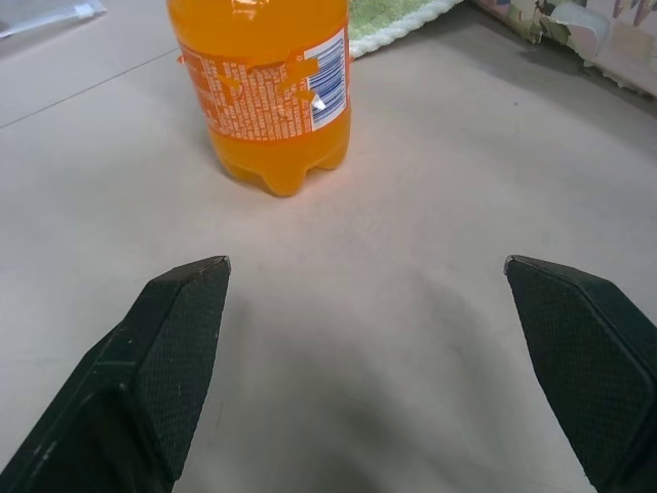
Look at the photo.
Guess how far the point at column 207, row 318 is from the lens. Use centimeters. Approximately 8.7 cm.
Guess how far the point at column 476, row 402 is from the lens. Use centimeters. Approximately 10.9 cm.
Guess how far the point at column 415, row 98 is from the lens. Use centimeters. Approximately 19.7 cm.
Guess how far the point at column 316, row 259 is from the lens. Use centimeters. Approximately 14.5 cm.
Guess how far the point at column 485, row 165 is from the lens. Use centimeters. Approximately 16.7 cm.
